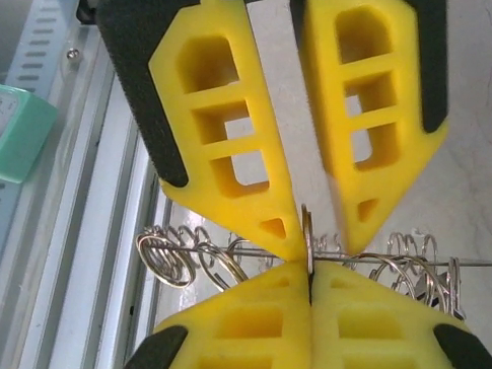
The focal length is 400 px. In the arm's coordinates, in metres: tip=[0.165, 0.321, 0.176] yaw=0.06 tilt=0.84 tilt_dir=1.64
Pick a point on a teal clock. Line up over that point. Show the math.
Teal clock: pixel (18, 120)
Spot straight below the gripper: (312, 290)
Error right in the image: about -0.194 m
Error up in the image: about 0.106 m
Image right, in the arm's axes = (cos(yaw), sin(yaw)) = (cos(0.06), sin(0.06)) = (0.998, 0.060)
Image up, in the arm's axes = (-sin(yaw), cos(yaw)) = (-0.060, 0.998)
Move = error right * image right + error up * image up = -0.194 * (0.998, 0.060) + 0.106 * (-0.060, 0.998) = (-0.200, 0.094) m
Goal = tip + move = (0.165, 0.321) + (-0.200, 0.094) = (-0.035, 0.415) m
Distance to move = sqrt((-0.200)^2 + 0.094^2) = 0.221 m
Lined up already (within 0.02 m)? 0.221 >= 0.02, so no
